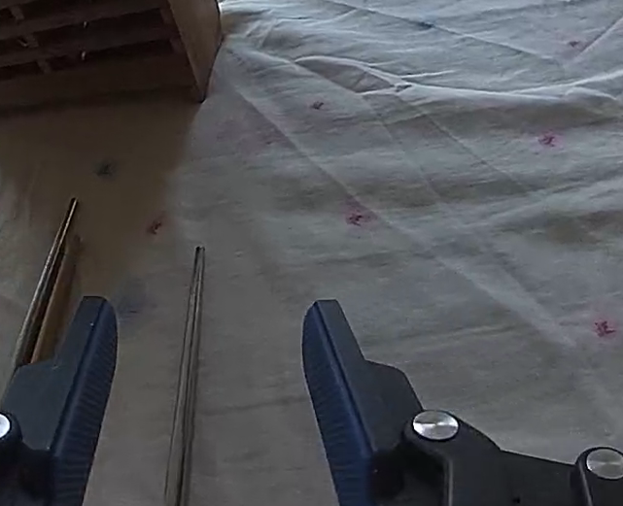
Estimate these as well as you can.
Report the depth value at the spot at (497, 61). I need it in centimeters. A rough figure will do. 23 centimeters.
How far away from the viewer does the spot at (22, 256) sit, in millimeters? Close to 208 millimeters.
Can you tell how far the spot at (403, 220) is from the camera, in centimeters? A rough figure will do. That's 19 centimeters.
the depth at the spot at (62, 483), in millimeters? Approximately 71 millimeters.
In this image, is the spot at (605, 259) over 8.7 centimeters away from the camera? yes
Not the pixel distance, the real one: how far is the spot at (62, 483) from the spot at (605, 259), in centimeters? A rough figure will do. It's about 16 centimeters.
